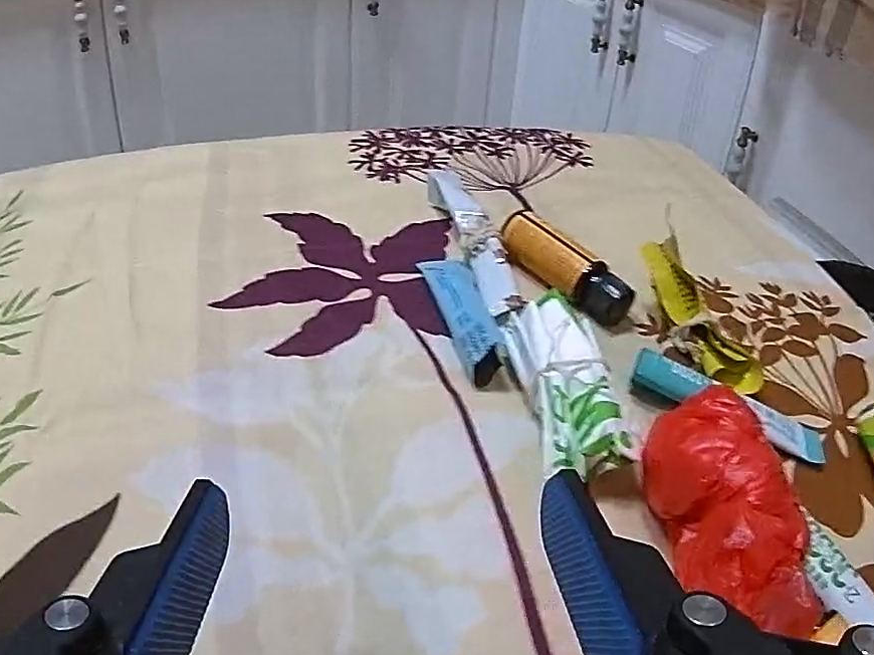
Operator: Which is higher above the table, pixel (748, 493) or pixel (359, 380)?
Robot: pixel (748, 493)
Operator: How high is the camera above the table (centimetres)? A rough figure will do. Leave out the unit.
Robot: 16
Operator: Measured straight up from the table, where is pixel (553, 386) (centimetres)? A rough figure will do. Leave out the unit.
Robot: 2
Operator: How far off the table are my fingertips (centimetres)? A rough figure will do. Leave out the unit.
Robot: 5
